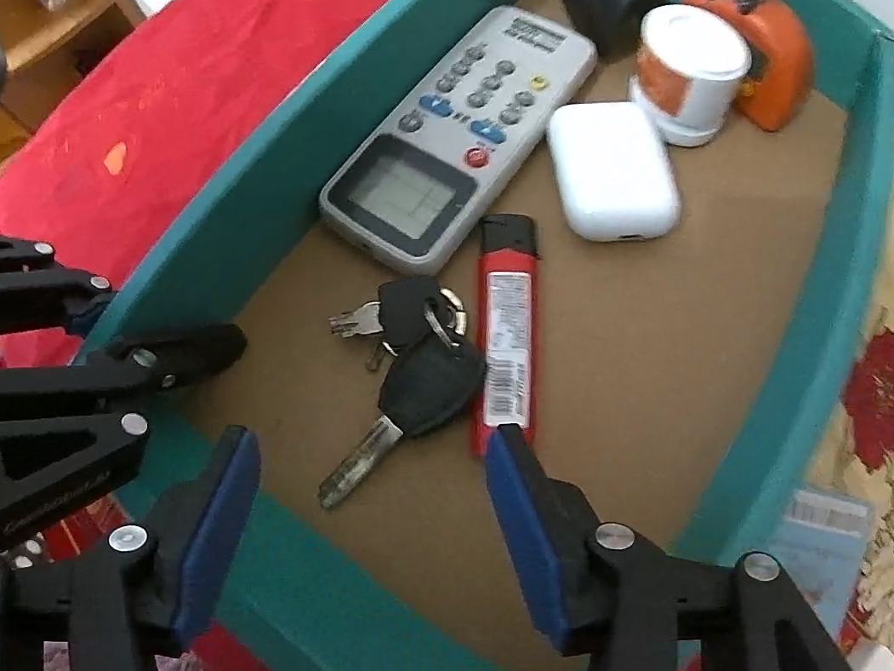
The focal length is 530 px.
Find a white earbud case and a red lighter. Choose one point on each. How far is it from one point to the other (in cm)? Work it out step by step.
White earbud case: at (617, 188), depth ≈ 16.1 cm
Red lighter: at (509, 257), depth ≈ 17.0 cm
Offset in the image plane ≈ 4.4 cm
Depth offset = 17.0 - 16.1 = 0.9 cm
Distance = sqrt(offset in the image plane^2 + depth offset^2) = sqrt(4.4^2 + 0.9^2) = 4.5 cm
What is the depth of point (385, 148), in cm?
19.1
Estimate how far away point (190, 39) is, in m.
0.276
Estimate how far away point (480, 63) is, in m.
0.196
